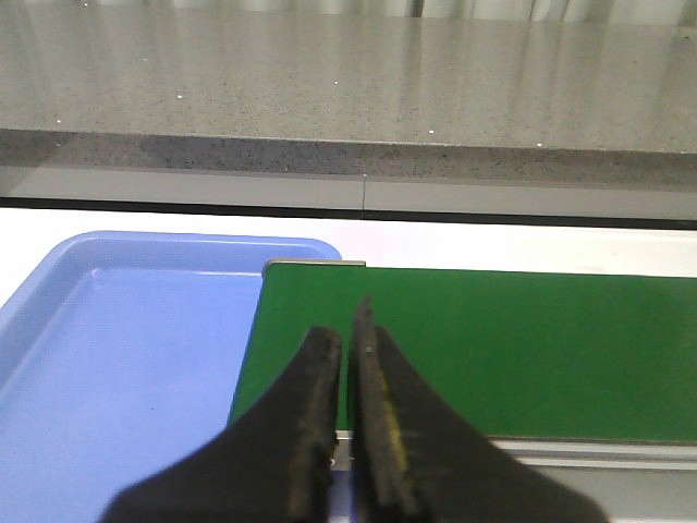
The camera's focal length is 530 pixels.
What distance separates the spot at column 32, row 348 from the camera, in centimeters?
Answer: 42.8 cm.
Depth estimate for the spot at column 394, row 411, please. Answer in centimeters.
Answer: 7.9 cm.
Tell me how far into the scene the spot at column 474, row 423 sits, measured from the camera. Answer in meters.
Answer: 0.299 m.
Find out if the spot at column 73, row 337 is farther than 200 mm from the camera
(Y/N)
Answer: Y.
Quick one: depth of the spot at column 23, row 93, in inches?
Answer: 25.6 in.
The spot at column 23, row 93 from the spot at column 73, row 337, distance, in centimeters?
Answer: 37.0 cm.
